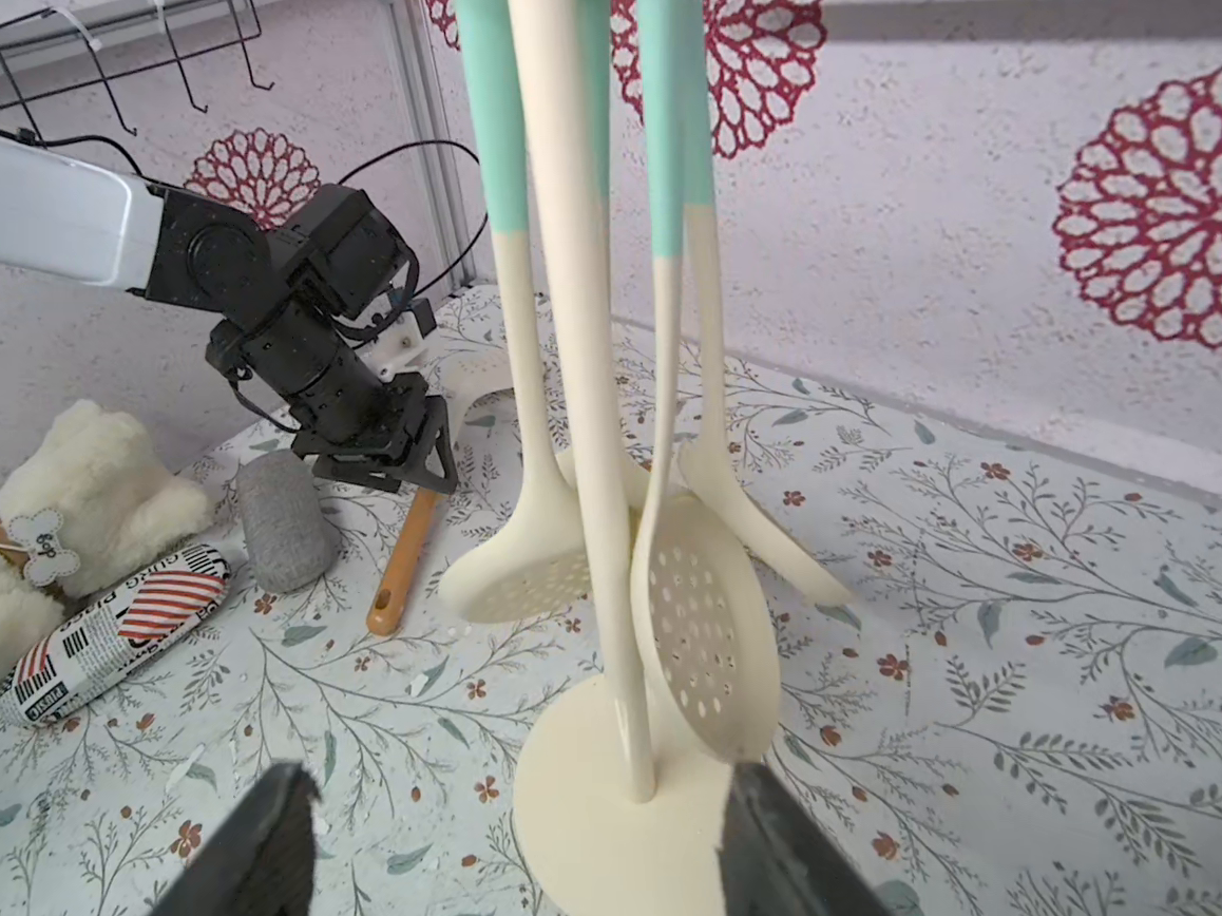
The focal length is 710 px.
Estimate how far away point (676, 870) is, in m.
0.360
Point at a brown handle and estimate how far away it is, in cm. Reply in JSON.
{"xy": [394, 589], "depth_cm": 52.1}
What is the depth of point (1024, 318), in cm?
55.1
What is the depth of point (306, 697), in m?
0.483
